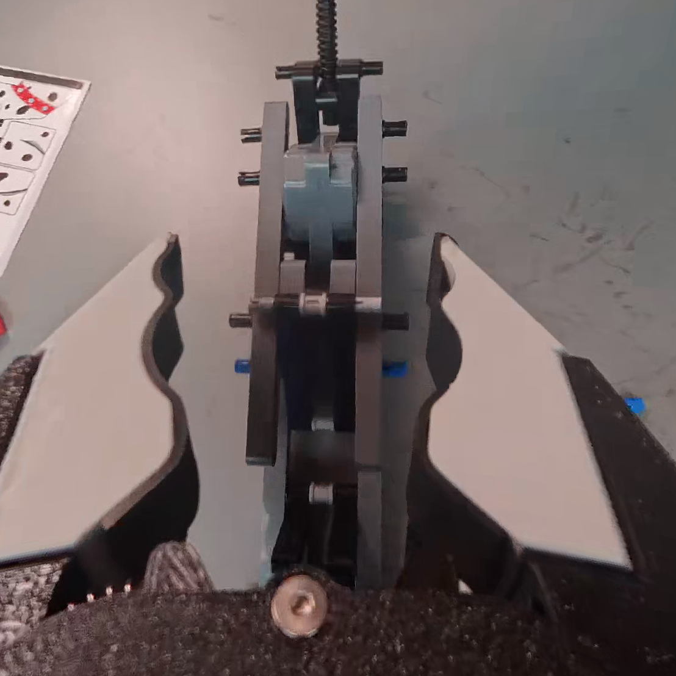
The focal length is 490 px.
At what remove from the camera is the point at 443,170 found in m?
0.205

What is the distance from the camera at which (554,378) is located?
90 millimetres

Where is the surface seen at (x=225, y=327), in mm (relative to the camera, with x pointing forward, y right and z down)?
(198, -47, -6)

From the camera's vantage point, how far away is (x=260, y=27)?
0.228m

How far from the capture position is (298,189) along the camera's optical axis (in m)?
0.149

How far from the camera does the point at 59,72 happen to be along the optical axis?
23.1cm

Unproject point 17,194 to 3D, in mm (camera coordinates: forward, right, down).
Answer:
(219, -153, -70)

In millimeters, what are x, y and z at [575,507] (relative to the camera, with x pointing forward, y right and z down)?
(71, 31, 22)

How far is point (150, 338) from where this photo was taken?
0.093 meters

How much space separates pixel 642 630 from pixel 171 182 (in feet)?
0.711

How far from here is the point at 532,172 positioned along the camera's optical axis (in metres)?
0.201

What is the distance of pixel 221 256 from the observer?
0.205m

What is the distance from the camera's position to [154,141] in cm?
21.9
